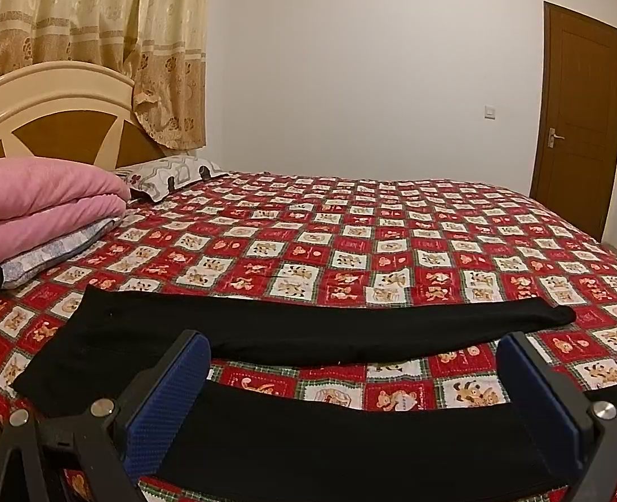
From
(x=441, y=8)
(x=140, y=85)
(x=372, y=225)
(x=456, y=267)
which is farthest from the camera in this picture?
(x=441, y=8)

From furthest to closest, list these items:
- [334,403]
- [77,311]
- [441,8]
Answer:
[441,8] > [77,311] > [334,403]

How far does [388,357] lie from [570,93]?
281.3cm

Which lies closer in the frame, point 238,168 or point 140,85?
point 140,85

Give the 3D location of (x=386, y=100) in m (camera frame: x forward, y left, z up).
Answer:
(2.284, -0.542, 1.082)

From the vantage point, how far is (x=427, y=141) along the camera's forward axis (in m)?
2.347

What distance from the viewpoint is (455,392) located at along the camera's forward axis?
36.6 cm

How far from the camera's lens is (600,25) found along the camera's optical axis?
162.5 cm

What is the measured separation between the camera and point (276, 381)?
0.416 metres

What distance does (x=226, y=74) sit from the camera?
93.32 inches

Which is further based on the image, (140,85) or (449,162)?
(449,162)

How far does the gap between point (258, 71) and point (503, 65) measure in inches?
73.32

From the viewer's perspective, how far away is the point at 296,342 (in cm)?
46.2

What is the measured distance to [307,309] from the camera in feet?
1.825

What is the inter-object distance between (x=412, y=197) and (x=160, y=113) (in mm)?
1299

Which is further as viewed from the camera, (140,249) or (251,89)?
(251,89)

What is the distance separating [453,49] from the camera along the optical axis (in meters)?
2.058

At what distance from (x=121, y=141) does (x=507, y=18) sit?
2.713m

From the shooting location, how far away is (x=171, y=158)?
1.407m

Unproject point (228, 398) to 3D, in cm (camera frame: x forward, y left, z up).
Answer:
(36.7, 9.5, -16.9)

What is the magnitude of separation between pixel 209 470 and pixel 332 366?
21.7 centimetres

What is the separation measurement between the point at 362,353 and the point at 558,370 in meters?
0.274

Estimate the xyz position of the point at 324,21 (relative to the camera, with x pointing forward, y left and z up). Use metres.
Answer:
(2.128, -0.072, 1.663)
